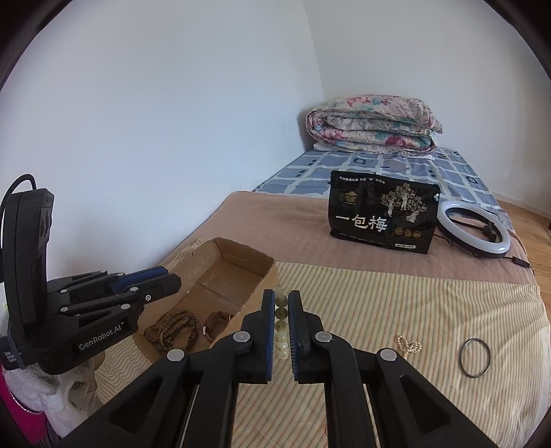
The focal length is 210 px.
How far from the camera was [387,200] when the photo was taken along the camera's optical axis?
0.383 m

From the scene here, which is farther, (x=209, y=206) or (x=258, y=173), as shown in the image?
(x=258, y=173)

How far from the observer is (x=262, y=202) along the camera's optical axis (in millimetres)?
668

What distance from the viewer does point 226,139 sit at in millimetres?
658

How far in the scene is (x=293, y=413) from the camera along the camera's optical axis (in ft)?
0.676

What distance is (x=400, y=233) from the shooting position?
15.01 inches

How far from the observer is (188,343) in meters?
0.301

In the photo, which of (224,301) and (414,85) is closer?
(224,301)

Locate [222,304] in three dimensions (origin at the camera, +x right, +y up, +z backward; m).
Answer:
(-0.101, -0.118, -0.369)

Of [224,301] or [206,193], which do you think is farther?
[206,193]

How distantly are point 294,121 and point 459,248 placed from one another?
1001 millimetres

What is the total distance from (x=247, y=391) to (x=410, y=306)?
28.9cm

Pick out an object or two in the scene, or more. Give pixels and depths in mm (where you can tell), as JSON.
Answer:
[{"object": "box", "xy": [241, 257], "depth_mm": 421}, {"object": "folded quilt", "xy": [372, 126], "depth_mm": 911}, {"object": "pale green bead bracelet", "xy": [281, 324]}, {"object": "striped cloth", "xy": [413, 303], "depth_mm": 295}, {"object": "dark ring bangle", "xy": [476, 357]}, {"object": "ring light", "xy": [474, 229]}]

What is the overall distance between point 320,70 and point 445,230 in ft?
4.799

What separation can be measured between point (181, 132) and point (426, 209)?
0.639 meters

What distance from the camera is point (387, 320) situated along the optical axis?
28.7cm

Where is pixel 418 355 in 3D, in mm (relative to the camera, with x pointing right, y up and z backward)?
(207, -168, -223)

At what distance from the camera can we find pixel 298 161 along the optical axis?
1.048 metres
